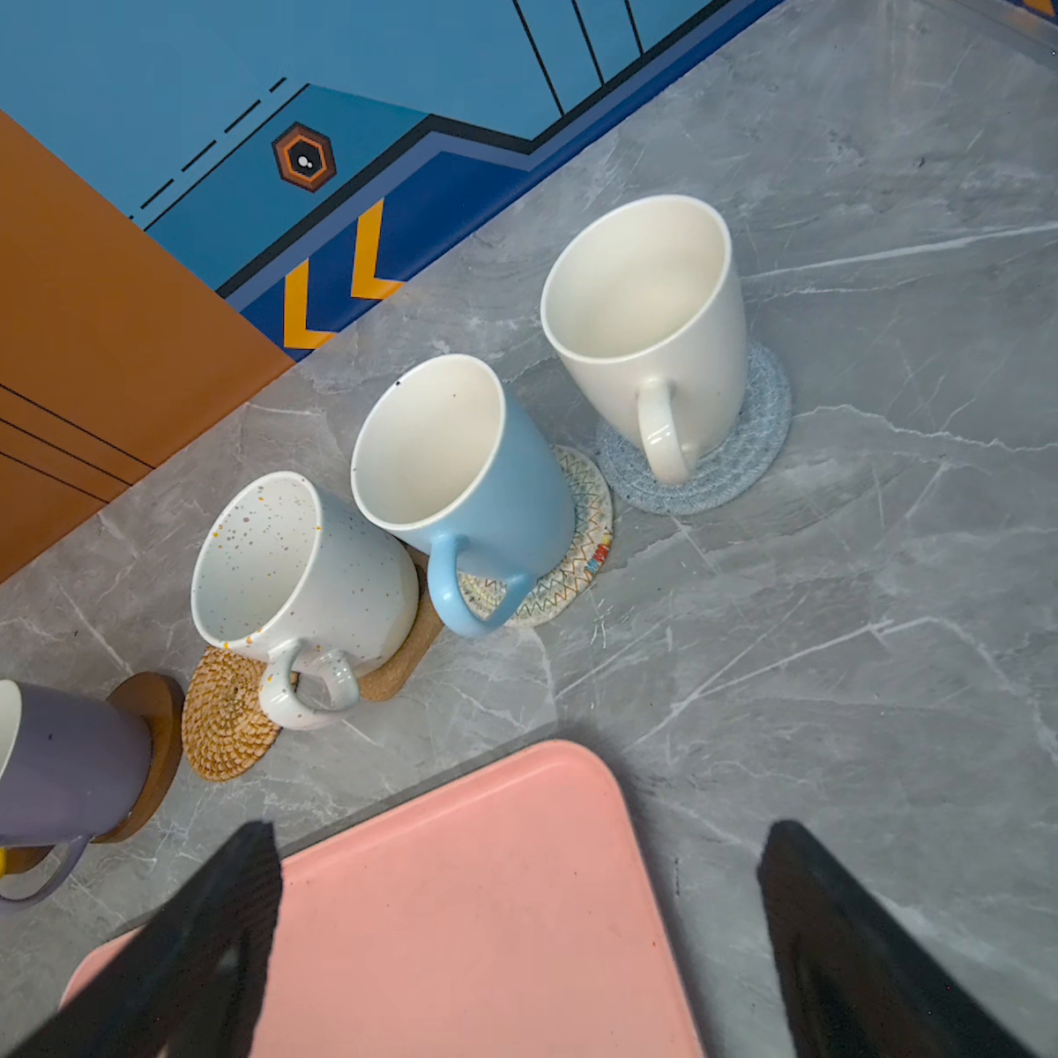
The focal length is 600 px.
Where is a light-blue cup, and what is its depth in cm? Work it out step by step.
Location: (504, 534)
Endpoints: (388, 389), (534, 583)
Span in the image = √((534 − 388)² + (583 − 389)²) = 243 px
Physical span ≈ 11.7 cm
Depth = focal length × physical span ÷ span in the image = 600 × 11.7 ÷ 243 = 28.9 cm
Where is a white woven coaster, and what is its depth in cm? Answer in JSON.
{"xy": [569, 578], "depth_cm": 32.3}
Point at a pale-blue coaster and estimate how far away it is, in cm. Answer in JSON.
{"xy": [739, 460], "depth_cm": 30.3}
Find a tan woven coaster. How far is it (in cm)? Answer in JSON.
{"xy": [227, 729], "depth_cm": 40.1}
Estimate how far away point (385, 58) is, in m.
0.429
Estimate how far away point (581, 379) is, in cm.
25.7
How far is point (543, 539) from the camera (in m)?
0.293
